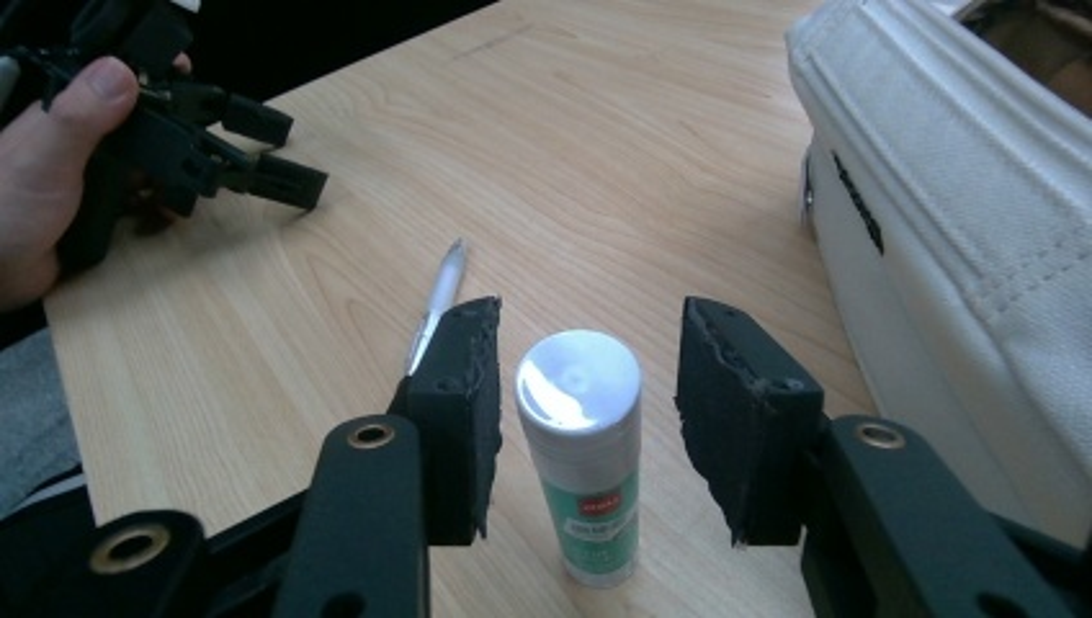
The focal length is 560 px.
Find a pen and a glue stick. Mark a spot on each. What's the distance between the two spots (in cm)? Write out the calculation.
Pen: at (449, 276), depth ≈ 26.6 cm
Glue stick: at (578, 374), depth ≈ 11.1 cm
Gap in the image plane ≈ 5.9 cm
Depth gap = 26.6 - 11.1 = 15.5 cm
Total distance = √(gap in the image plane² + depth gap²) = √(5.9² + 15.5²) = 16.6 cm
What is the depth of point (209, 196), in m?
0.279
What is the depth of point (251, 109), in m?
0.365
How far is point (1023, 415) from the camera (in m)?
0.105
